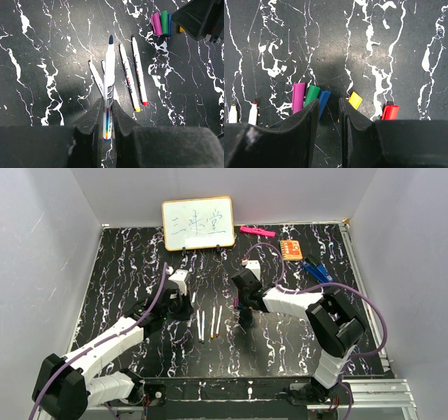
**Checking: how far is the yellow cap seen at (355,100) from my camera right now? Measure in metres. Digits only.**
0.159

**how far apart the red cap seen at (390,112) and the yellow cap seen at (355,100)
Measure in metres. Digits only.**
0.044

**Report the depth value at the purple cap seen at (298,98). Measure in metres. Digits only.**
0.161

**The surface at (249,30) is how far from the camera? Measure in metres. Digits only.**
0.159

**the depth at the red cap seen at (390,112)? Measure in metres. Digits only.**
0.162

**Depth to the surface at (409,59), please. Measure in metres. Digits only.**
0.160

